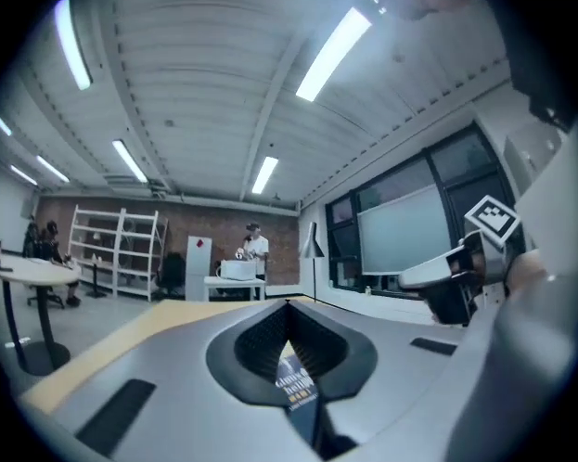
Question: How do the spot at (275, 250) and the spot at (223, 174) compare, which is closer to the camera?
Answer: the spot at (223, 174)

Question: What depth would a depth sensor at the camera report for the spot at (381, 172) (cm)?
Answer: approximately 232 cm

Question: quick q: the spot at (257, 165) under 200 cm from the cam?
Answer: no

Question: does the camera sit more than 500 cm from the spot at (350, 232)
Answer: no

Question: Could you estimate how far the spot at (285, 160) is from the camera (cm)?
Answer: approximately 256 cm

Question: Along the viewing direction, how far away is the spot at (196, 160) (cm)?
Answer: approximately 235 cm

Question: Estimate how far the spot at (196, 160) lies from the spot at (257, 165) in the physical scene. Answer in cm.
Answer: approximately 127 cm

